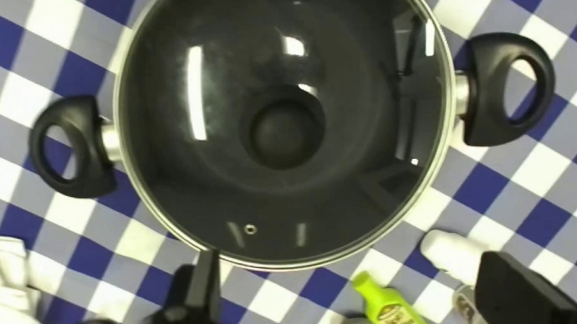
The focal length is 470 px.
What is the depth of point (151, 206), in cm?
39.3
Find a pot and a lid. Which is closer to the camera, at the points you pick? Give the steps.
Pot: at (484, 90), depth: about 33.4 cm
Lid: at (232, 176), depth: about 46.3 cm
Depths: 33.4 < 46.3
Closer: pot
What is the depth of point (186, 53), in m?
0.42
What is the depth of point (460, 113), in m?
0.35
